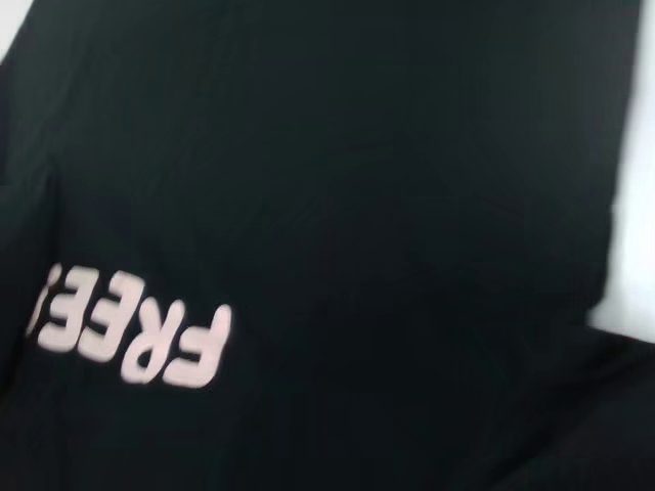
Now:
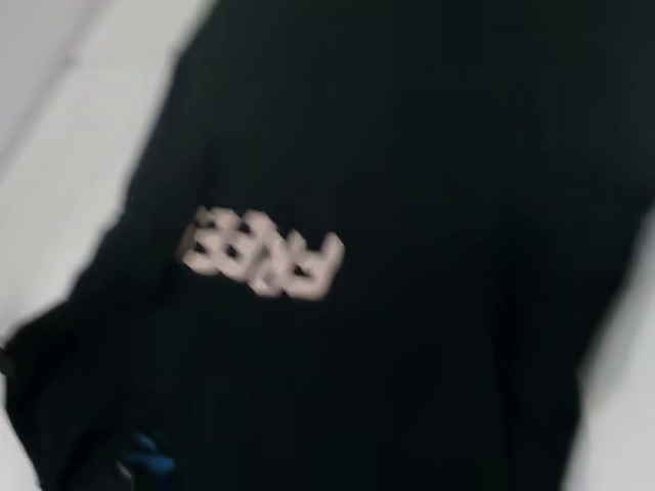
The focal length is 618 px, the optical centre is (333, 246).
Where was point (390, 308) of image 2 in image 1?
[292, 398]
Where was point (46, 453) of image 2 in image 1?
out of view
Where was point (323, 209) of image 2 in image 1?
[205, 269]
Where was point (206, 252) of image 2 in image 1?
[65, 324]
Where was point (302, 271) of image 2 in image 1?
[183, 350]
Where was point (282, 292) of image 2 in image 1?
[160, 378]
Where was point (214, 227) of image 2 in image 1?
[73, 293]
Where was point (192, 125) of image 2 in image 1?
[41, 162]
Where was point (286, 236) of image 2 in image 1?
[161, 304]
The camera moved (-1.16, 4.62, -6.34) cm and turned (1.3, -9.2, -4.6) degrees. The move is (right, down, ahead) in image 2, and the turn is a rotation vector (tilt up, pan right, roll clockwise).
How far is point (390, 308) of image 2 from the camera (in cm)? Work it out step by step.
Same point in image 1: (292, 398)
Lens distortion: small
With the camera's turn undone = (292, 398) rotated by (-1.3, 9.2, 4.6) degrees = (379, 413)
Disparity in y = 413 − 308 = 105 px
Pixels from centre = 413 − 246 = 167 px
Depth = (focal length × move down − pixels from centre × move ahead) / disparity = (618 × 4.62 − 167 × (-6.34)) / 105 = (2855.16 − (-1058.78)) / 105 = 3913.94 / 105 = 37.3 cm
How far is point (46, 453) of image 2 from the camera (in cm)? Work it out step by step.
Same point in image 1: out of view, so can't triangulate
Estimated depth ≈ 49.5 cm
